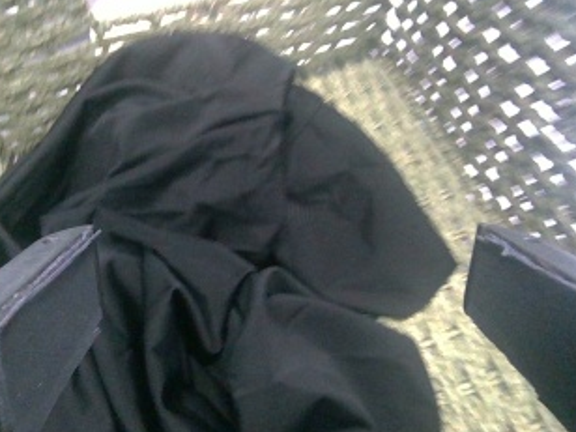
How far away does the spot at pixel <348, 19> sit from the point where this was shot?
It's 0.256 m away.
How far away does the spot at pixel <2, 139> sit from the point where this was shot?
It's 0.225 m away.
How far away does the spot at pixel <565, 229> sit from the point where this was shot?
It's 0.187 m away.
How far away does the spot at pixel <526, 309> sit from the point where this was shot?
It's 0.077 m away.
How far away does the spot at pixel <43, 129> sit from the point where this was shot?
It's 0.231 m away.
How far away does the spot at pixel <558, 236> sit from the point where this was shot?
It's 0.191 m away.
